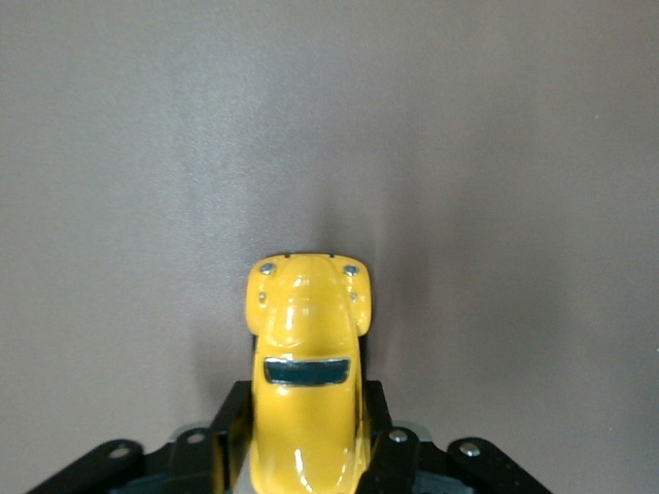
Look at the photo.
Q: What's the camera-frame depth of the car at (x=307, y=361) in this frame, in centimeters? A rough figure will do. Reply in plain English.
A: Seen from the camera, the car at (x=307, y=361) lies at a depth of 14 centimeters.
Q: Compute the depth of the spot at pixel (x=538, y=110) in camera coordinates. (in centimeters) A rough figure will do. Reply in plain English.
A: The depth of the spot at pixel (x=538, y=110) is 16 centimeters.
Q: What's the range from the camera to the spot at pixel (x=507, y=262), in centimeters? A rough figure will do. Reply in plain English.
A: The spot at pixel (x=507, y=262) is at a depth of 16 centimeters.
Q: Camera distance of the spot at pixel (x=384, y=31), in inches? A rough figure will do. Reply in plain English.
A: Along the camera's viewing axis, the spot at pixel (x=384, y=31) is 6 inches out.
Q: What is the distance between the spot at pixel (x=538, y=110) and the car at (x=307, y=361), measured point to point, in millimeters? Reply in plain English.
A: The real-world distance between the spot at pixel (x=538, y=110) and the car at (x=307, y=361) is approximately 131 millimeters.
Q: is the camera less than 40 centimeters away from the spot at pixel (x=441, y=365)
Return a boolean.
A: True
